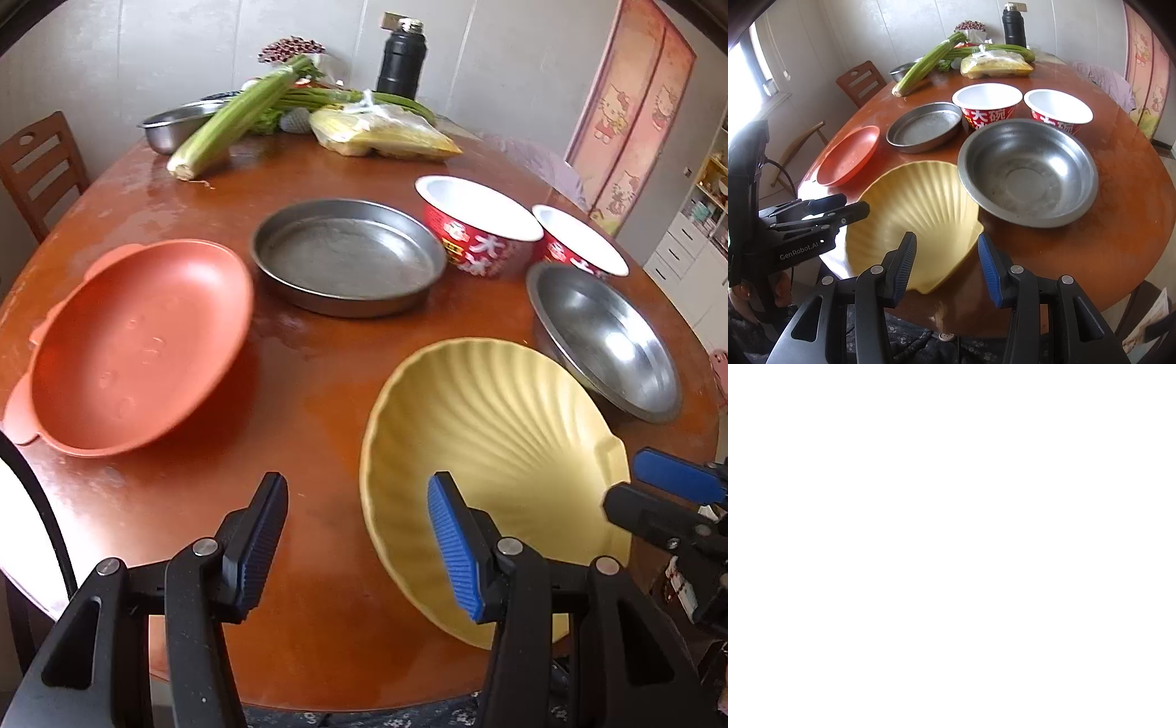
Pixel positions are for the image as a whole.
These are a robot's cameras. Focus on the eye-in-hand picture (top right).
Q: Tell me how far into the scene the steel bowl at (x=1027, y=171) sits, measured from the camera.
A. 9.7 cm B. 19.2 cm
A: B
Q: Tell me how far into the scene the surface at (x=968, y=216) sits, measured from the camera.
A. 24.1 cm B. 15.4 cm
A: B
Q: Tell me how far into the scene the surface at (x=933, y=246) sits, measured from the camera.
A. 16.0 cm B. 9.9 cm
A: A
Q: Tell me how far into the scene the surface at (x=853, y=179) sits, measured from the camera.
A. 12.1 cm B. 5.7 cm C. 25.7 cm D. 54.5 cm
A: C
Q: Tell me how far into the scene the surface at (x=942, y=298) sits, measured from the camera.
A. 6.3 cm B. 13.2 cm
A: B
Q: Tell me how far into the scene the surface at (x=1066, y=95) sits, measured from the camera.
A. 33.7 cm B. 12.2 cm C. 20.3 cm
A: C
